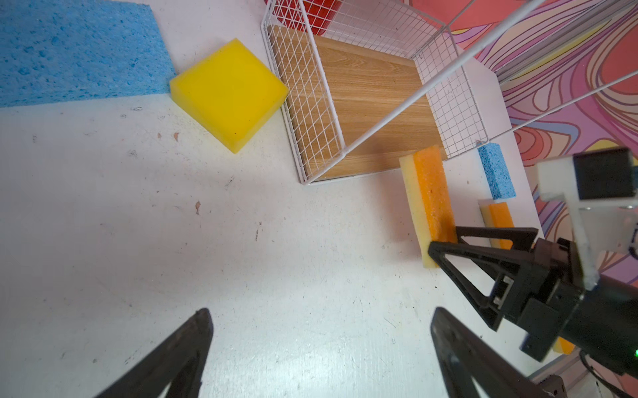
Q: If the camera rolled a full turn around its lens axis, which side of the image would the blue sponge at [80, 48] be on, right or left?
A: Left.
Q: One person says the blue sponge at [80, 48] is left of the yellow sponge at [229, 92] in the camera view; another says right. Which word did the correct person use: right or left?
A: Left.
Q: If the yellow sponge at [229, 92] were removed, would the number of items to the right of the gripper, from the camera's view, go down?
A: No.
